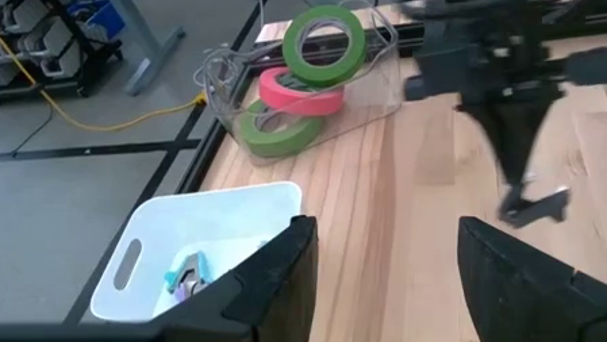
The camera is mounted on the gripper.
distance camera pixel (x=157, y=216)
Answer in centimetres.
50.6 cm
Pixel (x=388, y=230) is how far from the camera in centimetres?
47.3 cm
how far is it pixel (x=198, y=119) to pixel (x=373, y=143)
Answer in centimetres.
189.0 cm
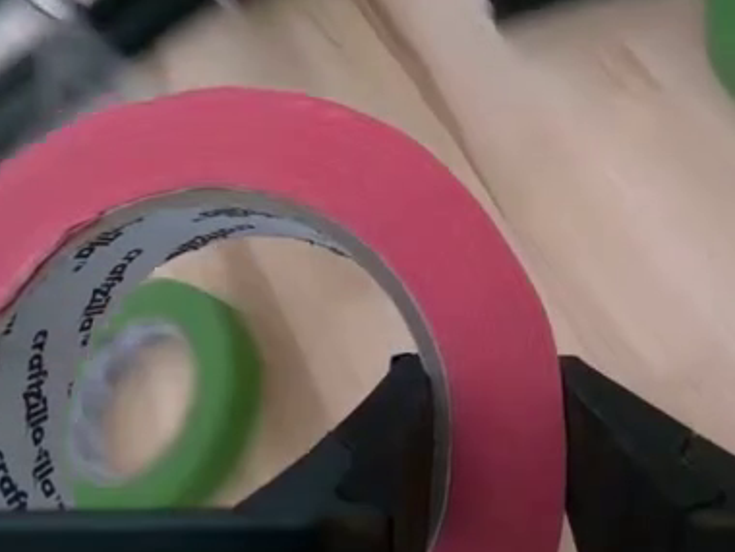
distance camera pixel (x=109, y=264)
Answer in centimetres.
12.5 cm
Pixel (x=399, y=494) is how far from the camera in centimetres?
6.4 cm
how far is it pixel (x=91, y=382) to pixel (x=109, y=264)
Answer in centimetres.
24.3 cm
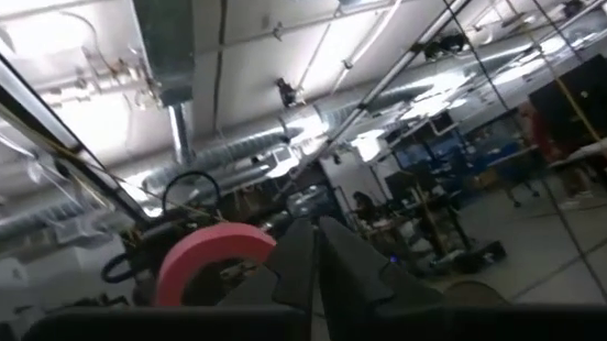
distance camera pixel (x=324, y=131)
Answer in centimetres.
516.8 cm
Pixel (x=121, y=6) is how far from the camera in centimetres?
229.2 cm
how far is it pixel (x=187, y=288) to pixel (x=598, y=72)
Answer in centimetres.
274.7 cm
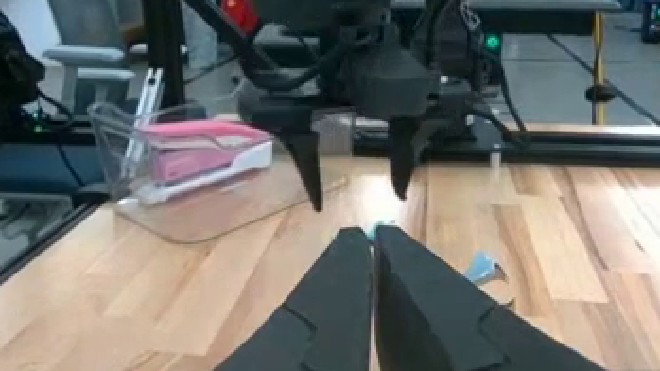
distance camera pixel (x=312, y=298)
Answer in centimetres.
7.6 cm
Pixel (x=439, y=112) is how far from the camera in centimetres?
48.1 cm
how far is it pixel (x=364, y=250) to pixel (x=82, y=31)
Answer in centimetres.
241.7 cm
